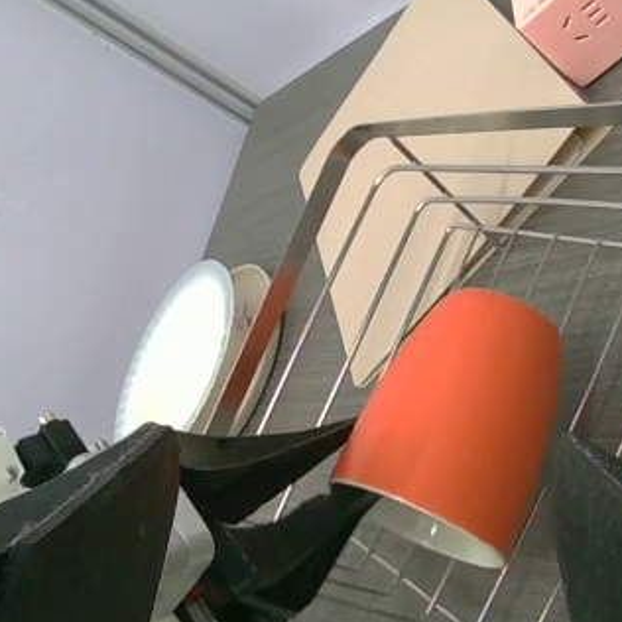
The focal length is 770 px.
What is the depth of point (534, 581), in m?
0.36
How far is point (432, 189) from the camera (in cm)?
53.5
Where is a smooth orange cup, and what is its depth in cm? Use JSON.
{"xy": [449, 441], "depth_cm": 30.2}
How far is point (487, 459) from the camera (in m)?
0.30
